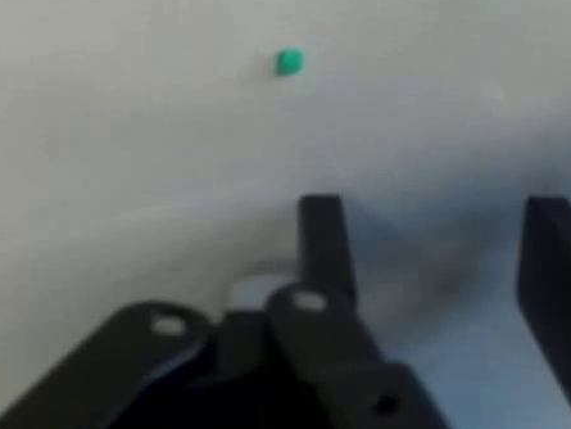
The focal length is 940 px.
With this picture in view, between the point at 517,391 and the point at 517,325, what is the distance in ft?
0.054

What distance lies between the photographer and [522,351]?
19.0cm

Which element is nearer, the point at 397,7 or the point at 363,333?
the point at 363,333

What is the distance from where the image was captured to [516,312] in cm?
18.6

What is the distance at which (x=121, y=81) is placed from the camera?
0.159 m

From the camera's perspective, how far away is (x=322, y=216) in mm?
154

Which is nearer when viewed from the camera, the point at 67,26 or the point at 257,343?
the point at 257,343

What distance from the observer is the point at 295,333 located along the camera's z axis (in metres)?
0.119

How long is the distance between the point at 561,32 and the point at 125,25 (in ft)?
0.239

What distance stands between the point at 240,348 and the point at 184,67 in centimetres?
5.6

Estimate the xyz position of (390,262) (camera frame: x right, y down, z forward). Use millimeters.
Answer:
(20, 9, 179)

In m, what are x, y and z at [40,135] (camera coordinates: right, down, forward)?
(-0.043, -0.014, 0.163)

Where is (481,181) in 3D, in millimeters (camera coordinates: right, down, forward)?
(35, -6, 171)

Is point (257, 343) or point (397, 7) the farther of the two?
point (397, 7)

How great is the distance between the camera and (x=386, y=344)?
18.8 centimetres

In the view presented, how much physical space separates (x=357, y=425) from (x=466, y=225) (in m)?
0.088

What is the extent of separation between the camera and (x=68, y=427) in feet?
0.327

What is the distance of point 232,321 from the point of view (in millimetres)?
130

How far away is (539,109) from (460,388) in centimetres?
6.2

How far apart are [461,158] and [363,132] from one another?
0.018 metres

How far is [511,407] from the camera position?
198 millimetres
